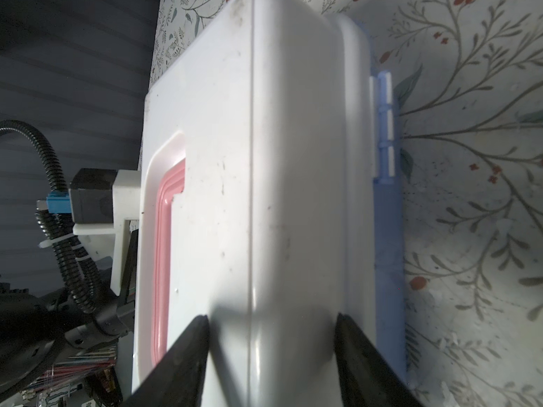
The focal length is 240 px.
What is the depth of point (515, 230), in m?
0.122
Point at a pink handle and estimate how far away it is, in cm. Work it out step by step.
Location: (172, 184)
Opposite edges: (152, 361), (173, 167)
Apparent size = √((173 - 152)² + (361 - 167)²) = 195 px
Physical size ≈ 11.3 cm
Depth = focal length · physical size / apparent size = 240 · 11.3 / 195 = 13.9 cm
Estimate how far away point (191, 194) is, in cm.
10.7
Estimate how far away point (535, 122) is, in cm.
11.9
